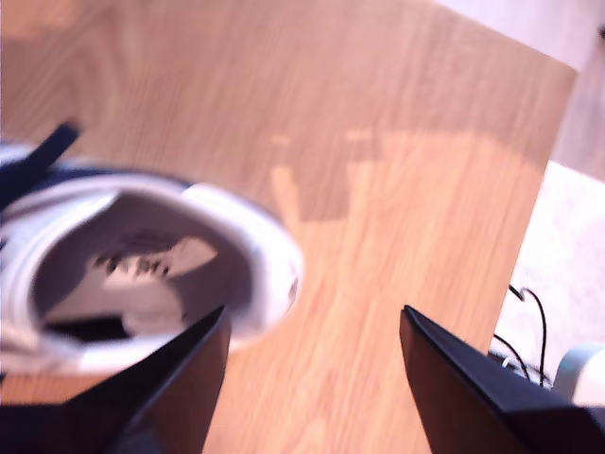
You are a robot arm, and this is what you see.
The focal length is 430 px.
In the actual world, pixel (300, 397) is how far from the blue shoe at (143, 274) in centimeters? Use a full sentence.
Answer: The blue shoe at (143, 274) lies at a distance from pixel (300, 397) of about 11.5 centimeters.
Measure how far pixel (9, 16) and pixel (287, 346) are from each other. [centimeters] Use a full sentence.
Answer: A string stretched from pixel (9, 16) to pixel (287, 346) would measure 24.5 centimeters.
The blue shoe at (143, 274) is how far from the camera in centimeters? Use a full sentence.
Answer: Seen from the camera, the blue shoe at (143, 274) lies at a depth of 23.3 centimeters.
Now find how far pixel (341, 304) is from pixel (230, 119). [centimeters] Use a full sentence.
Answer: A string stretched from pixel (230, 119) to pixel (341, 304) would measure 12.9 centimeters.
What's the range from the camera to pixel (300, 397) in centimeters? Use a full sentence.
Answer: Looking through the camera, pixel (300, 397) is about 25.5 centimeters away.
